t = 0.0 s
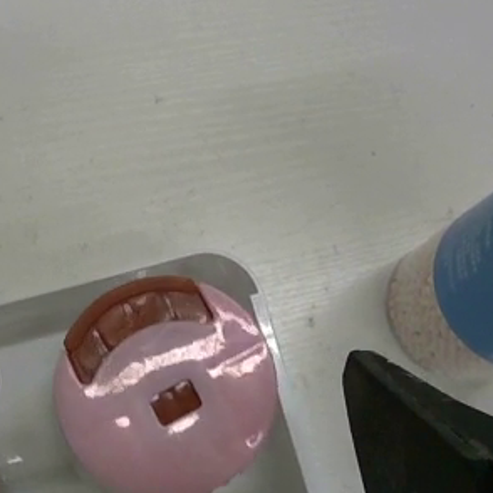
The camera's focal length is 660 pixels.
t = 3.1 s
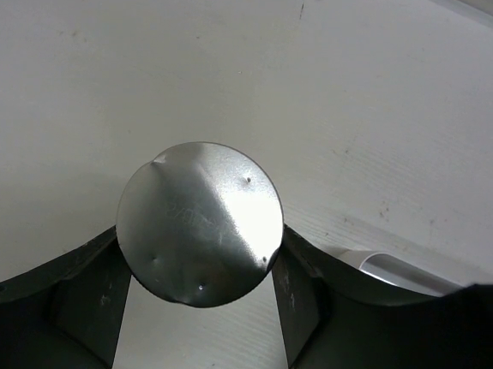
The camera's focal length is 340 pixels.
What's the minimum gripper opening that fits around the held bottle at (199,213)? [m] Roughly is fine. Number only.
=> 0.06
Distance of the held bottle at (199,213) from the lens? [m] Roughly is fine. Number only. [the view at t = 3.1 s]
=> 0.11
